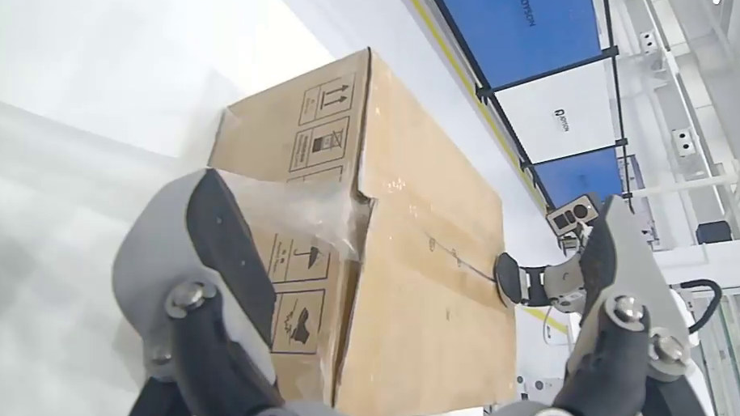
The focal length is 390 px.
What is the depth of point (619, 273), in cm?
9.4
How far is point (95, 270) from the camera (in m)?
0.24
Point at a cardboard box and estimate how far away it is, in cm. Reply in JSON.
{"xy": [408, 330], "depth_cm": 25.2}
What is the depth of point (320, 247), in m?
0.22
